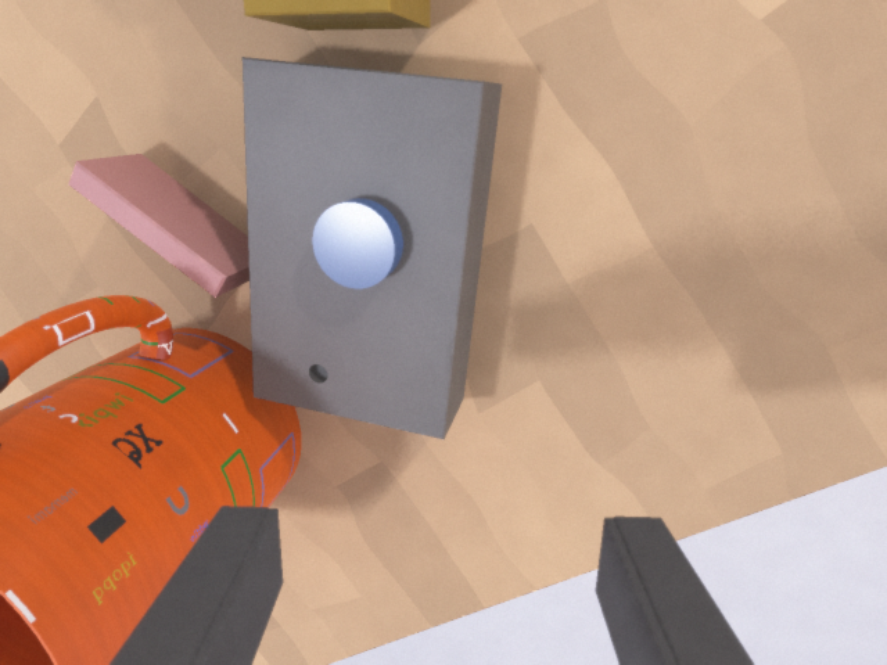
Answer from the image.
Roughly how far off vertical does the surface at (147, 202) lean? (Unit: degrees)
~0°

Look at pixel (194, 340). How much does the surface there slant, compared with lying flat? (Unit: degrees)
~88°

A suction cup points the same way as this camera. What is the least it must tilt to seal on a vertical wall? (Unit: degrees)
~64°

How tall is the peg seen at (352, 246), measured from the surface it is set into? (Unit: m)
~0.007 metres

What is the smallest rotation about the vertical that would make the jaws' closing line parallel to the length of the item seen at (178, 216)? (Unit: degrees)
~34°

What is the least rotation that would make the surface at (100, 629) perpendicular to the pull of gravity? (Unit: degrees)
~90°

